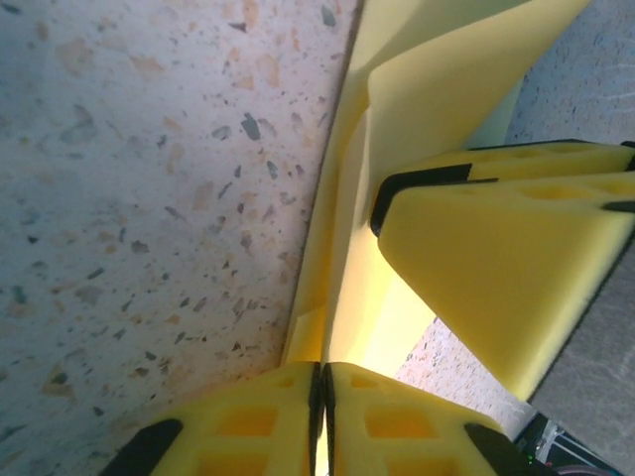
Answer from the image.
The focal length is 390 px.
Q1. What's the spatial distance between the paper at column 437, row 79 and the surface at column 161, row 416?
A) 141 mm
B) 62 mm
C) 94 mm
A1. C

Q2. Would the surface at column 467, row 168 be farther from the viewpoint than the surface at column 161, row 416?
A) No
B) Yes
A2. B

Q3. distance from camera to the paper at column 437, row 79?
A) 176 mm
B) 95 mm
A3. B

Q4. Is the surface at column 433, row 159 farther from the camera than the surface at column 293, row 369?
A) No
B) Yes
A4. B

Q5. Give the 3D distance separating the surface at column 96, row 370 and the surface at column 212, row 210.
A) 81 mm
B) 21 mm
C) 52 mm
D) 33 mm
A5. D

